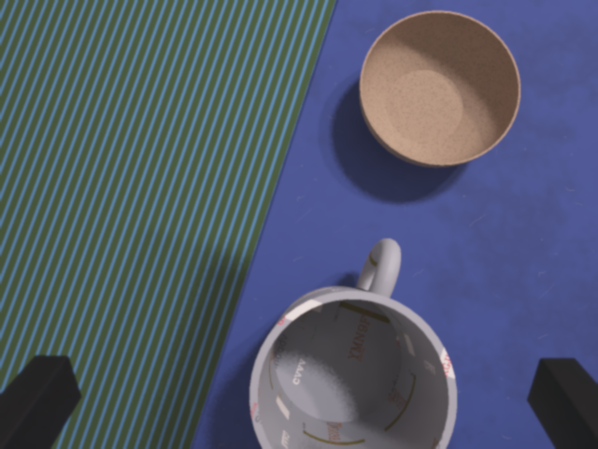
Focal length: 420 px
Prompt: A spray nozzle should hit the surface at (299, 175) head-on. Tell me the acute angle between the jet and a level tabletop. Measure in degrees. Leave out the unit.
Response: 90

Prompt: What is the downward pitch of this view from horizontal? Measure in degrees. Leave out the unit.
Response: 84

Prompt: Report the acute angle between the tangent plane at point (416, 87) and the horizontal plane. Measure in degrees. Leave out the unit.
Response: 0

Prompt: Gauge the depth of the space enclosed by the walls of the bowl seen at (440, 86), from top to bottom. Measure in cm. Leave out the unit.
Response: 2.9

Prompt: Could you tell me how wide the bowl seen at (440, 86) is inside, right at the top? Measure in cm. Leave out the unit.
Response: 8.4

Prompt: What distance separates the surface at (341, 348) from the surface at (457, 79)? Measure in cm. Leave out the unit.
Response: 17.6

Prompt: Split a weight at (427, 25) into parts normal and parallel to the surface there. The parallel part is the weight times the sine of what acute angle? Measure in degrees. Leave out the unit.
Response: 74

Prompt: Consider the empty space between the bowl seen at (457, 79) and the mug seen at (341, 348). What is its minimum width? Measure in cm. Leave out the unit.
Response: 4.6

